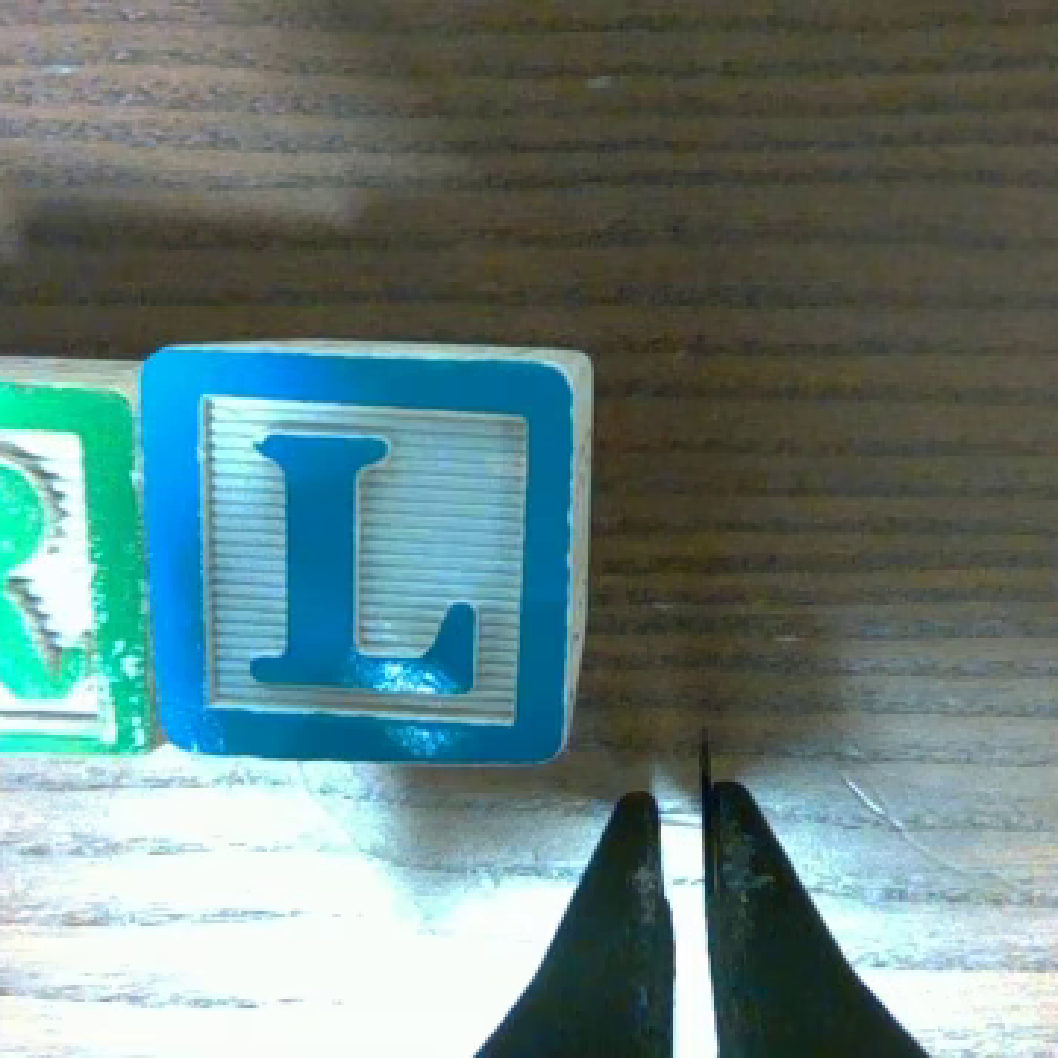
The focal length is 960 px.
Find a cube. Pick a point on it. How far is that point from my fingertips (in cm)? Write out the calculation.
Where the fingertips would meet: pixel (661, 875), depth ≈ 9.5 cm
Cube: pixel (362, 468), depth ≈ 6.6 cm
Forward = object depth − fingertip depth = 6.6 − 9.5 = -2.9 cm
Right of the fingertips ≈ -2.1 cm
Down from the fingertips ≈ -3.9 cm
Distance = √(forward² + right² + down²) = √((-2.9)² + (-2.1)² + (-3.9)²) = 5.3 cm
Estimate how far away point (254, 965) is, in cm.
10.7
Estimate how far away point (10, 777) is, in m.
0.102
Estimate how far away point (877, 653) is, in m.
0.102
